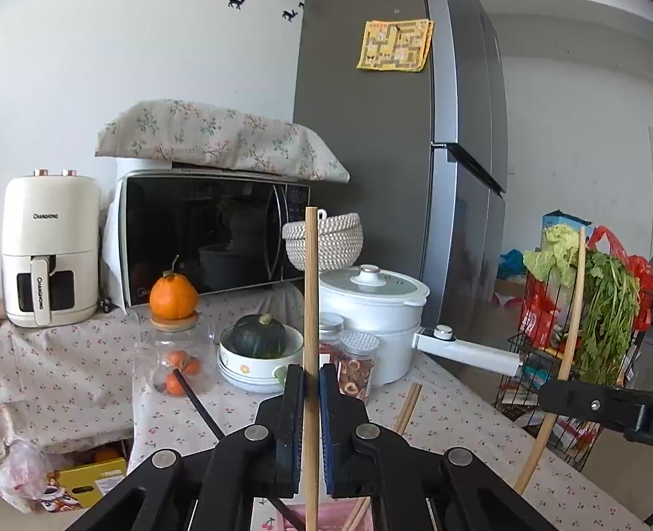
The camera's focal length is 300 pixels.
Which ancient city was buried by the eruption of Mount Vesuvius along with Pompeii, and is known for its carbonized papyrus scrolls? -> Herculaneum
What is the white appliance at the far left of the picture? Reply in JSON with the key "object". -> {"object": "air fryer"}
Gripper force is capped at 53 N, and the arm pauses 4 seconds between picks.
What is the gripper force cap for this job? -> 53 N
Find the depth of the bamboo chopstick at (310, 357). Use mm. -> 122 mm.
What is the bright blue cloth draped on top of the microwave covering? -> The cloth is white with a floral pattern, not bright blue; it covers the microwave's top.
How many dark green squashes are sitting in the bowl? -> There is one dark green squash in the bowl.
